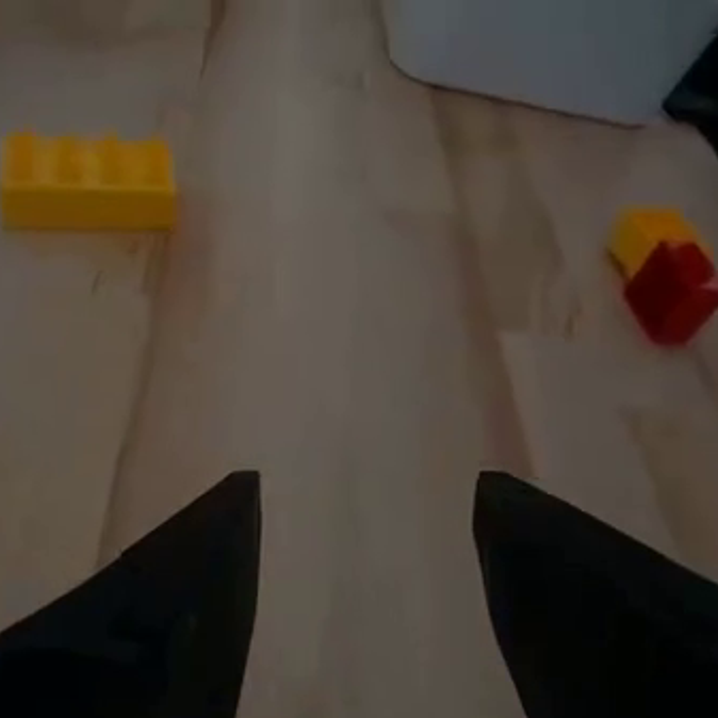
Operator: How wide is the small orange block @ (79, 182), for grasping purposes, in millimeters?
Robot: 36 millimeters
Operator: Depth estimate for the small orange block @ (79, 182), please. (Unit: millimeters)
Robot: 257 millimeters
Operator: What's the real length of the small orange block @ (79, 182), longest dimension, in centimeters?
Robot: 6.2 centimeters
